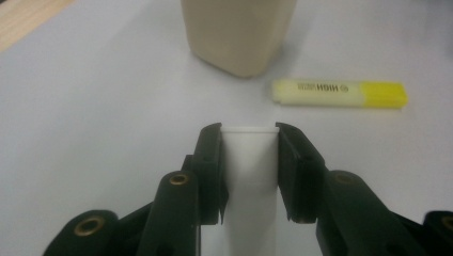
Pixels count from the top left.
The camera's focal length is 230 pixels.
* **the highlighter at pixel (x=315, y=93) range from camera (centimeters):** 20.3
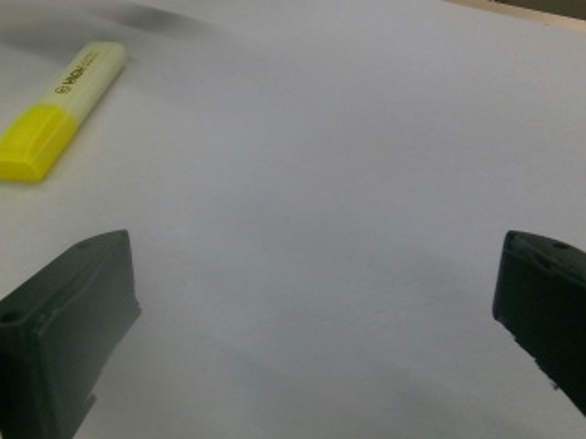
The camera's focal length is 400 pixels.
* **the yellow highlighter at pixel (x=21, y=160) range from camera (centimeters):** 16.8
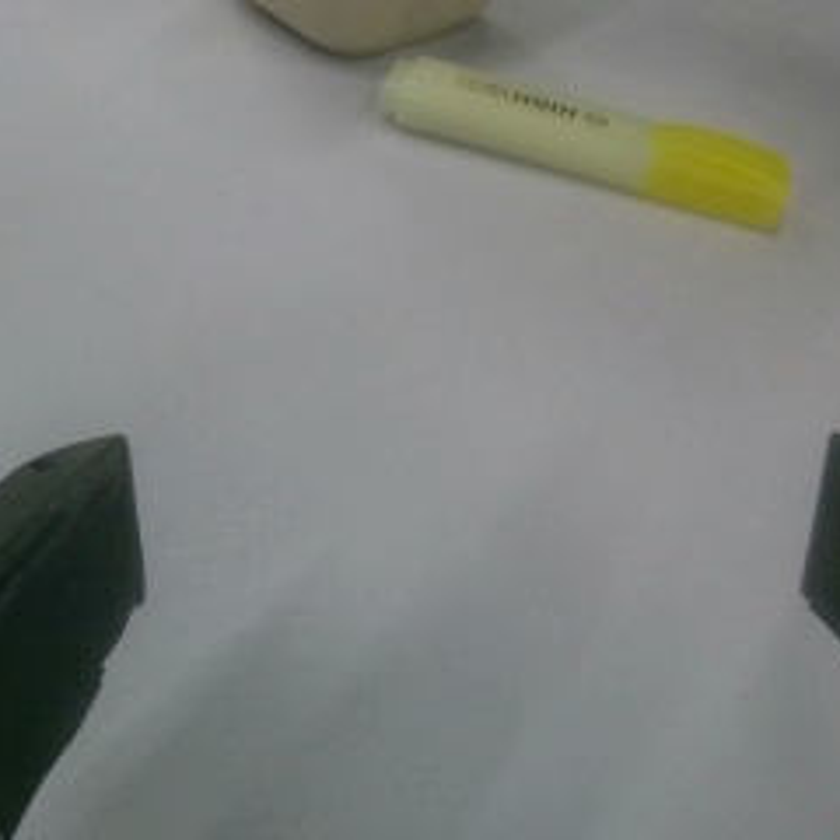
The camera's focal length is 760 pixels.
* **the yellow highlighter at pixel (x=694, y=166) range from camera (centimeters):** 21.3
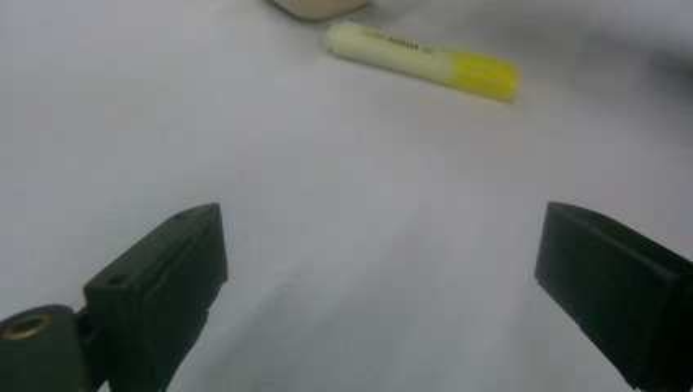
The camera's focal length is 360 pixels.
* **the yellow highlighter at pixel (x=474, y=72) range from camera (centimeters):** 21.1
